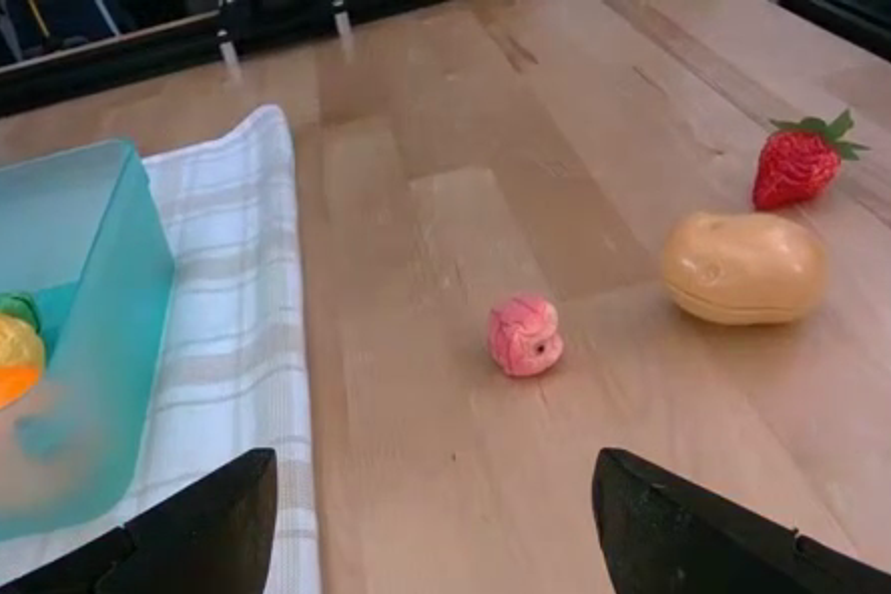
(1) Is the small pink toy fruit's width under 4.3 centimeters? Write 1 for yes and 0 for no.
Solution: 1
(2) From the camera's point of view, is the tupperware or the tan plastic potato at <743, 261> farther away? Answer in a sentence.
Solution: The more distant is the tupperware.
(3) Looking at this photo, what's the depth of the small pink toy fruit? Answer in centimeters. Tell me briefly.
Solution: Approximately 24.0 centimeters.
